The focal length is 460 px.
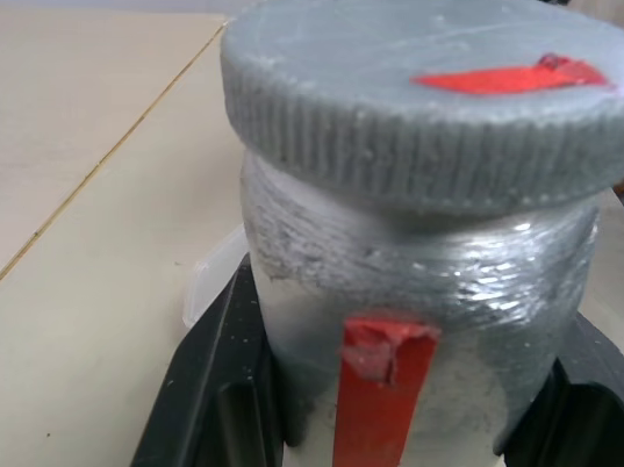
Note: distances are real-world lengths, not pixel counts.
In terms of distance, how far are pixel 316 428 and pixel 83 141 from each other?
342 mm

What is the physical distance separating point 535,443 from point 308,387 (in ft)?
0.113

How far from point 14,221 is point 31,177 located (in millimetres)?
48

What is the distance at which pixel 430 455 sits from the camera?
0.063 m

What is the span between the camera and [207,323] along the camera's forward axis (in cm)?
6.9

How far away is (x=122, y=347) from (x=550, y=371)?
0.185m

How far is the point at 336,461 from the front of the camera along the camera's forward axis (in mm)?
66

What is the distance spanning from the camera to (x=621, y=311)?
0.233 metres

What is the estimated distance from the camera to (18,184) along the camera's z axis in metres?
0.305

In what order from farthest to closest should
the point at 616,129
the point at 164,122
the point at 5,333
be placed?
the point at 164,122
the point at 5,333
the point at 616,129

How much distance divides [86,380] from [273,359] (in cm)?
15.7

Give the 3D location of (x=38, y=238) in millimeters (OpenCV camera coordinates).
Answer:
(-152, 3, 261)

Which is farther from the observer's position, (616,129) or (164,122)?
(164,122)

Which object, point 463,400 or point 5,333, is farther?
point 5,333

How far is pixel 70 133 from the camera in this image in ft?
1.165

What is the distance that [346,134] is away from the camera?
47 millimetres

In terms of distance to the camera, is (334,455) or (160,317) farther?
(160,317)

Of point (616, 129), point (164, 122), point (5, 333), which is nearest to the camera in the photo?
point (616, 129)

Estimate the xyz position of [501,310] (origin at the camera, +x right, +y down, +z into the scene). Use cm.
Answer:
(2.2, 0.9, 5.2)

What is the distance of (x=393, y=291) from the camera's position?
2.06 inches

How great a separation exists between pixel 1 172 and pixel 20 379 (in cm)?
18.4

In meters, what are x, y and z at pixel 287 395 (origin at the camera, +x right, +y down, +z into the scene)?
(-0.003, 0.023, 0.067)

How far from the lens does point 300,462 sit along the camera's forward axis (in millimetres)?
74
